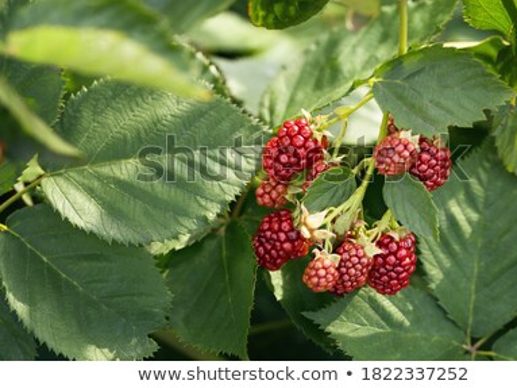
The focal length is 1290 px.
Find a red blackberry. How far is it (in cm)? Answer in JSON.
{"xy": [292, 150], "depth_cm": 43.6}
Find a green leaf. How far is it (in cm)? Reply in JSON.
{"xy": [150, 162], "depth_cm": 45.2}
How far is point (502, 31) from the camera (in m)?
0.454
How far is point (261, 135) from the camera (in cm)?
45.6
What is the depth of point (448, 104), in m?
0.428
